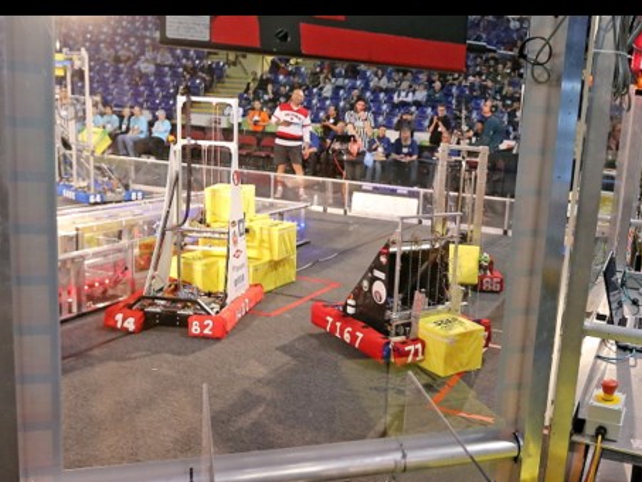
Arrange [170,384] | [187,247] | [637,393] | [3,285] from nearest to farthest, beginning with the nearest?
[3,285] < [637,393] < [170,384] < [187,247]

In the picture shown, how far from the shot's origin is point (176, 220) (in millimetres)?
7149

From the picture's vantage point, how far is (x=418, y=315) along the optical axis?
6.17 m

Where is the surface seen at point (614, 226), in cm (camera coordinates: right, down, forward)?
(250, -14, 613)

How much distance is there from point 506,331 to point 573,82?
2.88ft

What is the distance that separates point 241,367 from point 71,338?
1.68 meters

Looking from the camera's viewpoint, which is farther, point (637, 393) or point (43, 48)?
point (637, 393)

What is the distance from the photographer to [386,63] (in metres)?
2.28

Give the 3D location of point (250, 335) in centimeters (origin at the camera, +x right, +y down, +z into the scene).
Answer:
(-62, 85, 677)

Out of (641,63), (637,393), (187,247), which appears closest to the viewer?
(637,393)

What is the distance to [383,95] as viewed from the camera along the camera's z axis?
1911 cm

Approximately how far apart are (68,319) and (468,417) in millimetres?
5391

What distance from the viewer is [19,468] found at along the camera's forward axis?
1.89m

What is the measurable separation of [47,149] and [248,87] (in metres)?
19.2

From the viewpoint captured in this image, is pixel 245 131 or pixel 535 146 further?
pixel 245 131

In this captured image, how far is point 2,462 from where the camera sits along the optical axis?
1884 mm

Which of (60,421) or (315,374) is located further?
(315,374)

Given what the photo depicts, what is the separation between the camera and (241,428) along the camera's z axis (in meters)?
4.77

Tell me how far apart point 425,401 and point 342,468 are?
0.34 m

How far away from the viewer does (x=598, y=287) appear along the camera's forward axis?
484cm

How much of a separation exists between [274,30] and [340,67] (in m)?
18.7

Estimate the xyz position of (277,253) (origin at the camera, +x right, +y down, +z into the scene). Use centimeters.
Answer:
(-47, 14, 846)

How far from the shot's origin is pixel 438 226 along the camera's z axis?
739 cm
